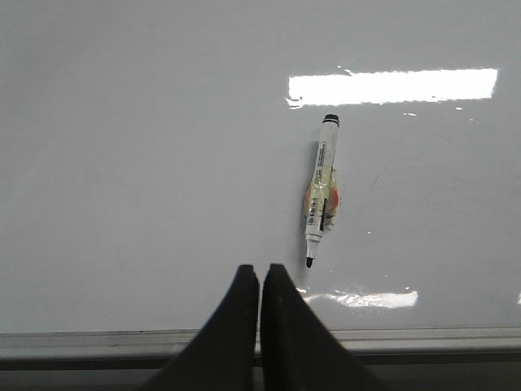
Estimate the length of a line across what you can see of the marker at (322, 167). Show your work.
True size ≈ 13.9 cm
Edges: (309, 266), (330, 114)
Size in the image = √((330 − 309)² + (266 − 114)²) = 153 px
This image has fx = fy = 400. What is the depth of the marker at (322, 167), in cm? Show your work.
Distance from the camera = focal length × true size ÷ size in the image = 400 × 13.9 ÷ 153 = 36.3 cm
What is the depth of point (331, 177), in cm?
35.5
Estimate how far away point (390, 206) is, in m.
0.361
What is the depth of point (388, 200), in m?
0.362
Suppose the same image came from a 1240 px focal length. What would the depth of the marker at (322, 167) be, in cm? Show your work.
Distance from the camera = focal length × true size ÷ size in the image = 1240 × 13.9 ÷ 153 = 112.7 cm
